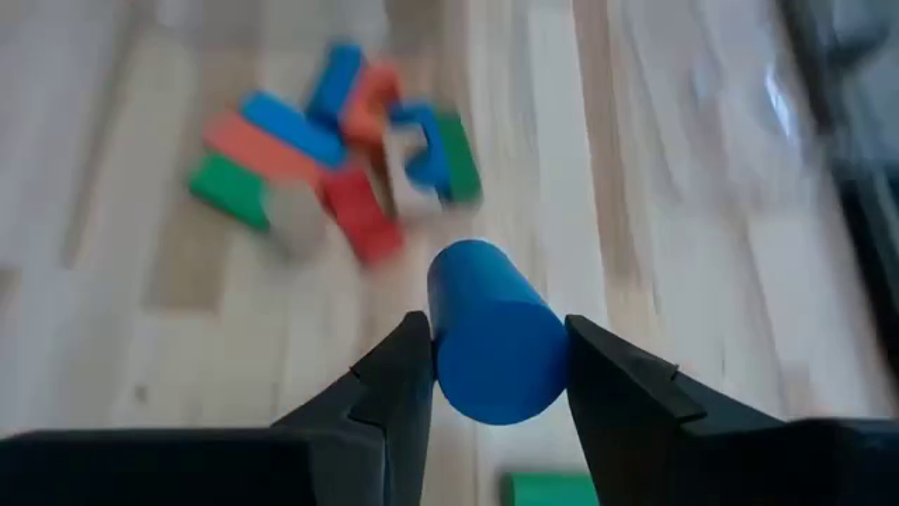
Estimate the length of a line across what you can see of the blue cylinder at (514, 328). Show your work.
Real size ≈ 2.7 cm
Opposite edges: (435, 337), (563, 324)
Apparent size = √((563 - 435)² + (337 - 324)²) = 129 px
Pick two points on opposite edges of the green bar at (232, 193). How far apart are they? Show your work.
Real size ≈ 3.2 cm
Opposite edges: (223, 211), (247, 170)
Apparent size = √((247 - 223)² + (211 - 170)²) = 48 px
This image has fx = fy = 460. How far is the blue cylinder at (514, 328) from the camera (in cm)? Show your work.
Distance from the camera = focal length × real size / apparent size = 460 × 2.7 / 129 = 9.6 cm
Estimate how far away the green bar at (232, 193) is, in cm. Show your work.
Distance from the camera = focal length × real size / apparent size = 460 × 3.2 / 48 = 30.7 cm
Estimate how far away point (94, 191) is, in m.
0.297
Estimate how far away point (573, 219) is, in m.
0.349
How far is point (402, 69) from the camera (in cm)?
36.9
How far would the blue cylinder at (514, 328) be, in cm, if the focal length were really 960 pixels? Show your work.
Distance from the camera = focal length × real size / apparent size = 960 × 2.7 / 129 = 20.1 cm
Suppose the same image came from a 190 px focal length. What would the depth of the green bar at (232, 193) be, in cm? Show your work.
Distance from the camera = focal length × real size / apparent size = 190 × 3.2 / 48 = 12.7 cm
